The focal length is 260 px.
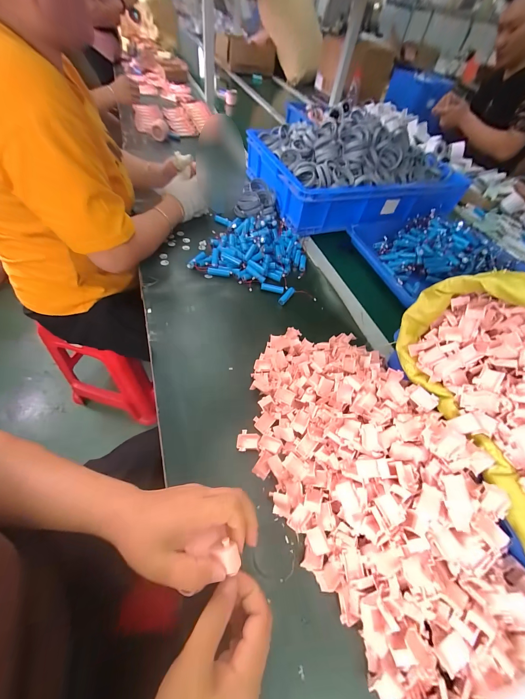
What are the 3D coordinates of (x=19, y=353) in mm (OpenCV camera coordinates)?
(-1211, 21, 1306)

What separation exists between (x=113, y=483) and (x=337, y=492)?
0.862ft

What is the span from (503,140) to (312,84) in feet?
4.602

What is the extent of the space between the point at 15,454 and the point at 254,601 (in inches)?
11.69

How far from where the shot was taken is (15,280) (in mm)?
602

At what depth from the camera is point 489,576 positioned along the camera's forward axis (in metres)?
0.274

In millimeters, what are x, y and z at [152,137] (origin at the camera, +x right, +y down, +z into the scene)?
(-429, -826, 1018)

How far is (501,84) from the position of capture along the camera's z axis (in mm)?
1185

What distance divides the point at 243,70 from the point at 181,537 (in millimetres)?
2591

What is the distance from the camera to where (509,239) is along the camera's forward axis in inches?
33.78

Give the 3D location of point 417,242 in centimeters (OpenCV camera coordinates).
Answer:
(40.3, -27.7, 67.9)

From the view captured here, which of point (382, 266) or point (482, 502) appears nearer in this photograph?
point (482, 502)

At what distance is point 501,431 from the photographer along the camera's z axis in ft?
0.985

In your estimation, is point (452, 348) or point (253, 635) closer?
point (253, 635)

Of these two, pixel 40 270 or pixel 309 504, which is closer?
pixel 309 504

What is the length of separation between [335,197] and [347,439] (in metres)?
0.583

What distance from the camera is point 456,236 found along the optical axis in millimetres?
672

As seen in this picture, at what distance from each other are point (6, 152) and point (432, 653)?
0.811 metres

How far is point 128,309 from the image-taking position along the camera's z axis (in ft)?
2.215

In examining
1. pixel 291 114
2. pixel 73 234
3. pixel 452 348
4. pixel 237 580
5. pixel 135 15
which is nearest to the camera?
pixel 237 580

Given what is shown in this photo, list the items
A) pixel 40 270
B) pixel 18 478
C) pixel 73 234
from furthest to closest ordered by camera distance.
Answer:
pixel 40 270, pixel 73 234, pixel 18 478

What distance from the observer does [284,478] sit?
34.9 cm

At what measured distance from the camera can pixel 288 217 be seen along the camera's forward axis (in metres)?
0.722
